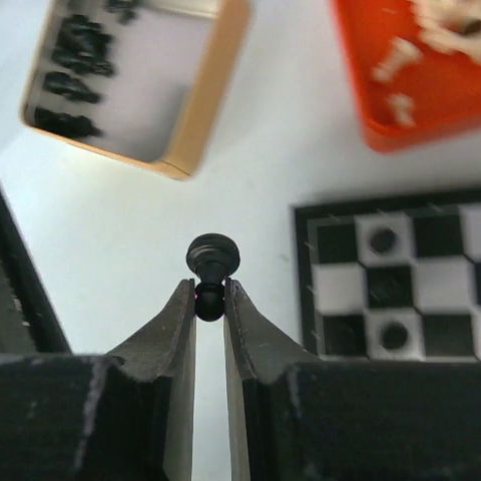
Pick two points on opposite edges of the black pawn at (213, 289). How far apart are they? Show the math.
Physical size: about 3.3 cm
Opposite edges: (213, 233), (213, 321)
Size in pixels = 321 - 233 = 88 px
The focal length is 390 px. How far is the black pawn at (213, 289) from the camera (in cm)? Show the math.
Distance = focal length * physical size / size in pixels = 390 * 3.3 / 88 = 14.6 cm
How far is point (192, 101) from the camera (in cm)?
32.0
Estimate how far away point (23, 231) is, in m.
0.452
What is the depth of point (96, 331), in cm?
40.7
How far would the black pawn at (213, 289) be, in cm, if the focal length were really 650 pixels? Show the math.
Distance = focal length * physical size / size in pixels = 650 * 3.3 / 88 = 24.4 cm
